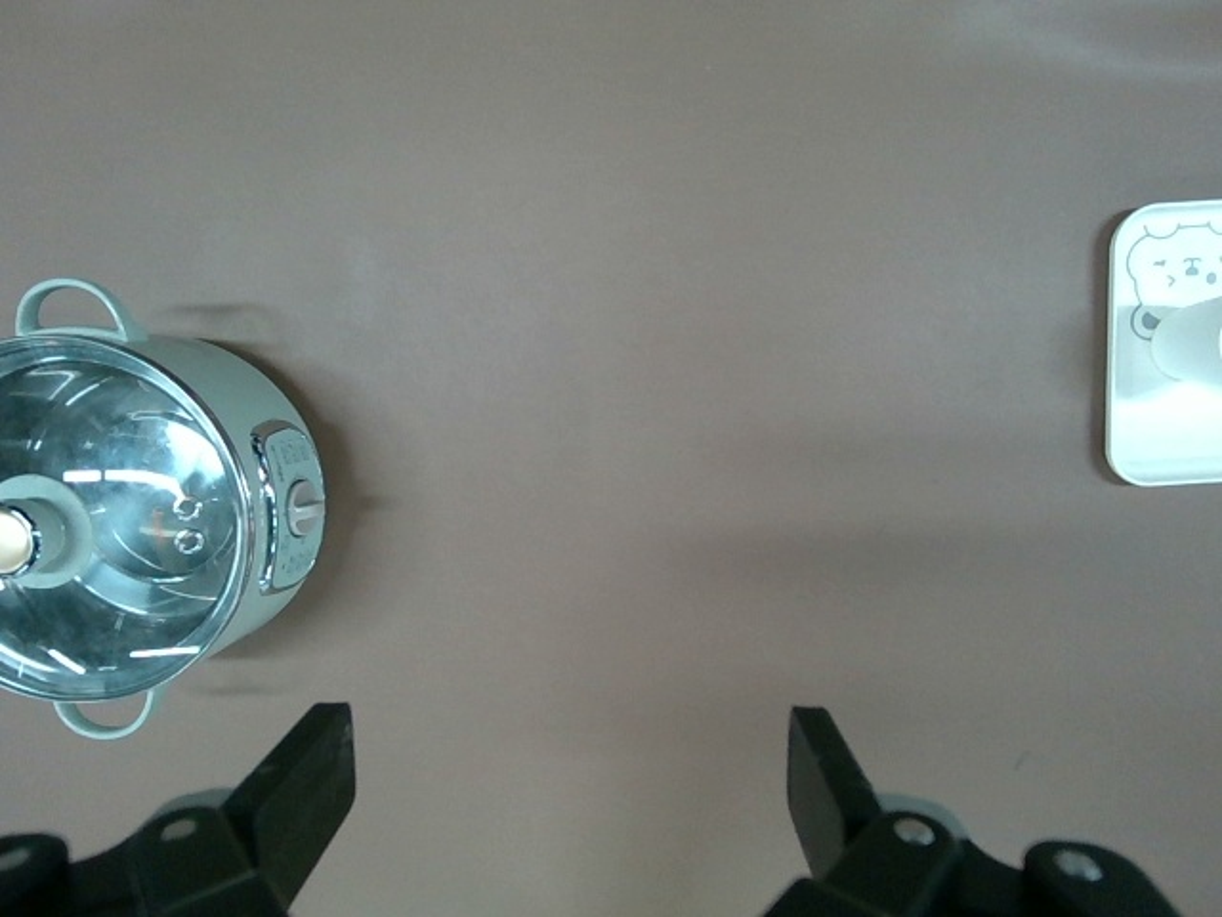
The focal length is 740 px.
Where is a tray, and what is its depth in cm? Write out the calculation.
Pixel: (1146, 449)
Endpoints: (1162, 203), (1162, 486)
Size in the image = 486 - 203 = 283 px
True size: about 22.3 cm
Distance = focal length * true size / size in the image = 740 * 22.3 / 283 = 58.3 cm
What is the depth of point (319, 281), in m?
0.58
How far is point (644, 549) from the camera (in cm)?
60.8
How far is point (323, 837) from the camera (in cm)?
13.5
